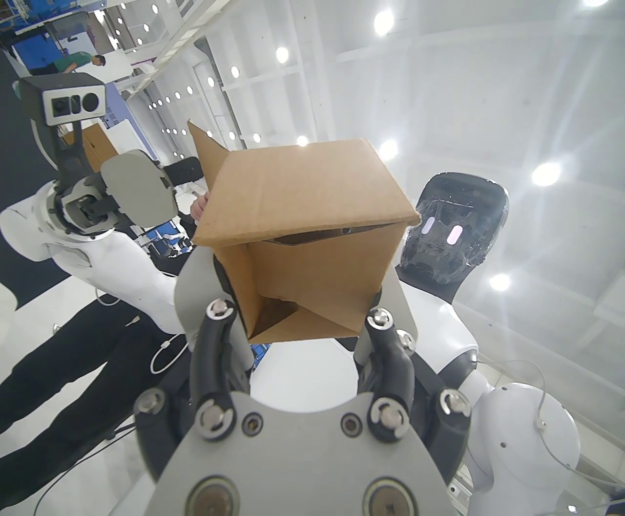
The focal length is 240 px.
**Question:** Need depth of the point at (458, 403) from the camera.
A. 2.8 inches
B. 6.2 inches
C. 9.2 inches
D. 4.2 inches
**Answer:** A.

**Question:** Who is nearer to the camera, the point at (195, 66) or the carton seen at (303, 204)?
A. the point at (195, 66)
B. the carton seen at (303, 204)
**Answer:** B.

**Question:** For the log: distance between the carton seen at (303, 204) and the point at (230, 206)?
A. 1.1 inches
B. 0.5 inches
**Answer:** A.

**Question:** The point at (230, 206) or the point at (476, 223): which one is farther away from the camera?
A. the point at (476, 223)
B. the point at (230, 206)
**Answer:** A.

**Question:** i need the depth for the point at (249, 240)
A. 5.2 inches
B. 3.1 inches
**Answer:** B.

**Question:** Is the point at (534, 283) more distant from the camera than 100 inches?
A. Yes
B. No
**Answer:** A.

